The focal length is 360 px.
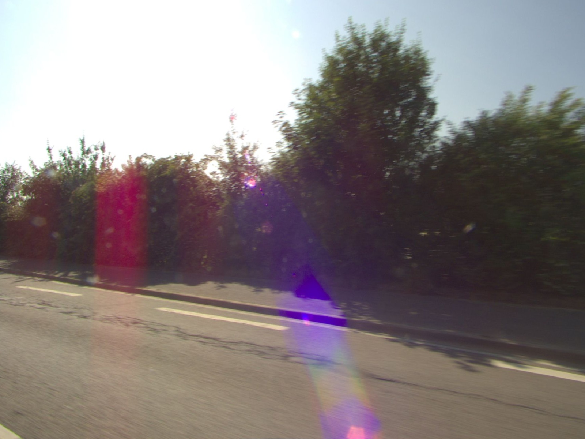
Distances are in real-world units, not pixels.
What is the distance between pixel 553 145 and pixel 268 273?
709 cm

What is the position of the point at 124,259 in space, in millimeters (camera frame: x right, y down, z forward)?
(-6792, 1539, 14150)

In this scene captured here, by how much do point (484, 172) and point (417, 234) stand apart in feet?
6.17

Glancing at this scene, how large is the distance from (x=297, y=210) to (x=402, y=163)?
3165 millimetres

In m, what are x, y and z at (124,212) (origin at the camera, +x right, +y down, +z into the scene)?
(-6.86, -0.28, 14.28)

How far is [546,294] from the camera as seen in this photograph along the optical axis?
7197 mm

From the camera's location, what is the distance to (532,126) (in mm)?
7335

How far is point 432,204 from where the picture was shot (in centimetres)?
875

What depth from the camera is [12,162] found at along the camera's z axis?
23.1 m

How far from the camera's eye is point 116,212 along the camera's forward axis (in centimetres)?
1450

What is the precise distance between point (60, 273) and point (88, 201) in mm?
4347

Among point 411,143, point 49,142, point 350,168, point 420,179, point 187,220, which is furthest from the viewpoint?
point 49,142

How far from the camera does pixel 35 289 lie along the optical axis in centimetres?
939

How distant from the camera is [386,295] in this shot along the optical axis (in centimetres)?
825

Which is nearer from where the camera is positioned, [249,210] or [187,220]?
[249,210]

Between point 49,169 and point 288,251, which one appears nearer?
point 288,251

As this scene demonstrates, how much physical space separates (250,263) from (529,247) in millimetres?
7323

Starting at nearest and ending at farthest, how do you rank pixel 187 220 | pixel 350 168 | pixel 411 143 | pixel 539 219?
pixel 539 219 → pixel 350 168 → pixel 411 143 → pixel 187 220

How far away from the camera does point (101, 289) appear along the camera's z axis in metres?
9.95

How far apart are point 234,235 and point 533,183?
26.3ft

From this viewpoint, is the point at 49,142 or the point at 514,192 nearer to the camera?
the point at 514,192

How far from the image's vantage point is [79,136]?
1728cm

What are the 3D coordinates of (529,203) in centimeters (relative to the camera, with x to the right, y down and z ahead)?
(452, -28, 713)
